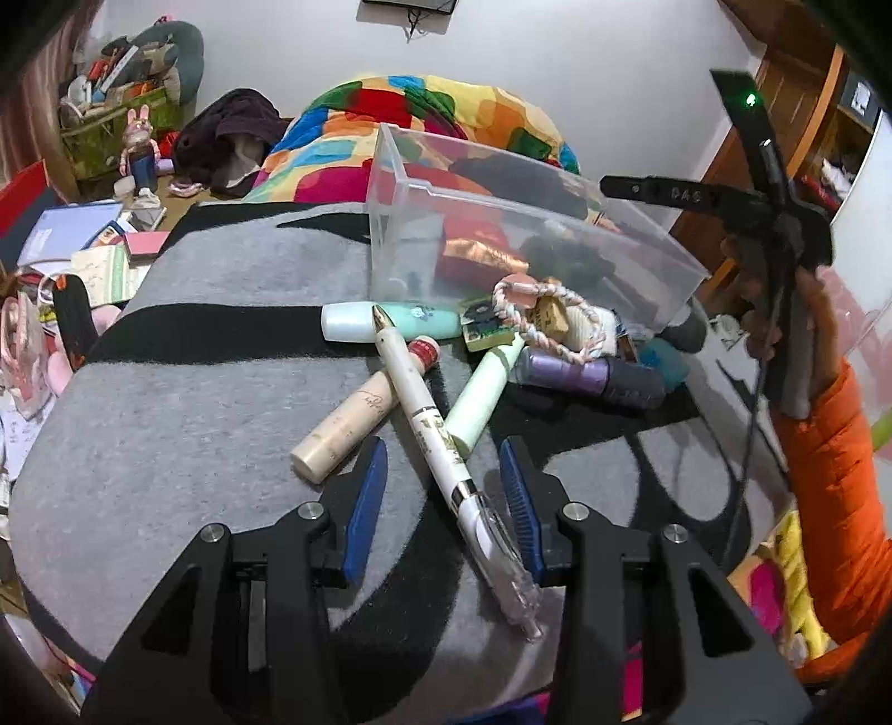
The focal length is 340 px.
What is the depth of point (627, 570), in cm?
6.1
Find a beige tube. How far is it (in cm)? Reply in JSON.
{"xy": [349, 427], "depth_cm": 11.8}
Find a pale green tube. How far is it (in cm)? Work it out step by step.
Location: (483, 399)
Edge pixels: (465, 385), (497, 401)
Size in pixels = sqrt((497 - 465)^2 + (401 - 385)^2) = 36 px
Real size ≈ 1.5 cm
Distance from the camera = focal length * real size / size in pixels = 340 * 1.5 / 36 = 14.2 cm
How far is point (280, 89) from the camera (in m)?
1.101
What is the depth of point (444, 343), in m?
0.179
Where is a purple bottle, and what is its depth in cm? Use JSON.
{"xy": [591, 377], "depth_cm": 16.4}
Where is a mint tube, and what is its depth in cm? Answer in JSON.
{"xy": [391, 322], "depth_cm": 15.3}
